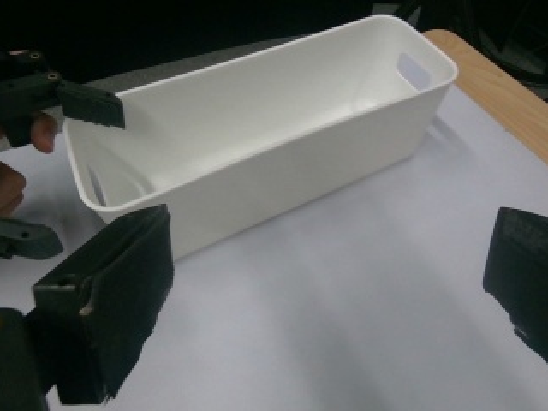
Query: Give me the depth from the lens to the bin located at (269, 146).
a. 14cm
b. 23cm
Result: b. 23cm
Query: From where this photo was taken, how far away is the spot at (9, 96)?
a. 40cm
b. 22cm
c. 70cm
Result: b. 22cm
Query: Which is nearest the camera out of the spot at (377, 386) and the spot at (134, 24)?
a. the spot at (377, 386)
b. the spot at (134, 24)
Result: a. the spot at (377, 386)
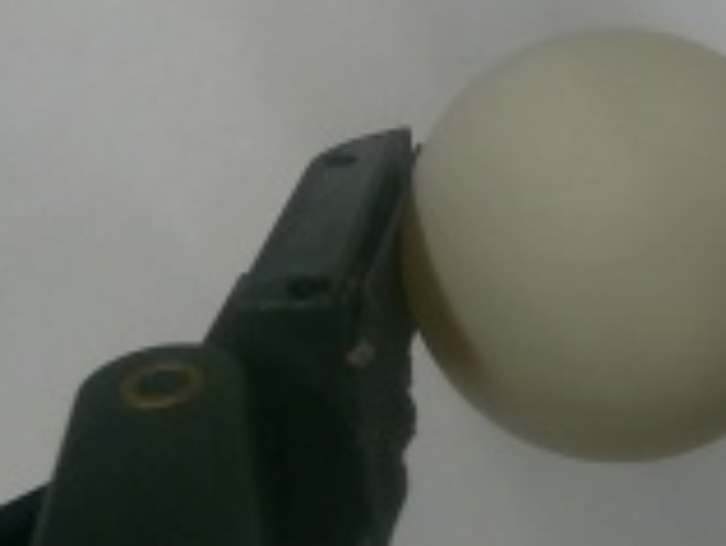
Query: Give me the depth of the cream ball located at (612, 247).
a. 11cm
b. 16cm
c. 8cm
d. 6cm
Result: c. 8cm
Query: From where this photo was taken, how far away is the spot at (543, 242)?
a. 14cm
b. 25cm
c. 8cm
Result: c. 8cm
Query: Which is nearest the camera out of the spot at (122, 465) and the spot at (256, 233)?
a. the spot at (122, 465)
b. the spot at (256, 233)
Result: a. the spot at (122, 465)
